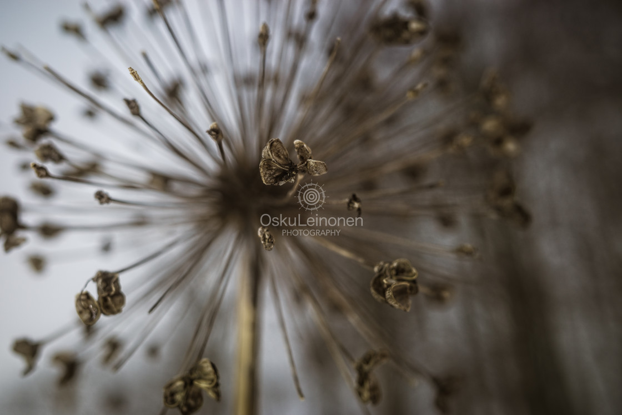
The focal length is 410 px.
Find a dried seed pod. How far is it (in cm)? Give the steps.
Position in the image: (399, 30)
Opposite edges: (371, 30), (428, 29)
Size in the image = sqrt((428 - 371)^2 + (30 - 29)^2) = 57 px
Actual size ≈ 1.0 cm
Depth = focal length * actual size / size in the image = 410 * 1.0 / 57 = 7.2 cm
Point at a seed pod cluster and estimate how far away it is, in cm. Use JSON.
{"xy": [395, 284], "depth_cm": 5.0}
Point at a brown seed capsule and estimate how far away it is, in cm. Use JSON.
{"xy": [367, 378], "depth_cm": 5.6}
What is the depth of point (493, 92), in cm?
8.0
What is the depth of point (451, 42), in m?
0.089
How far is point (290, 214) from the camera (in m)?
0.071
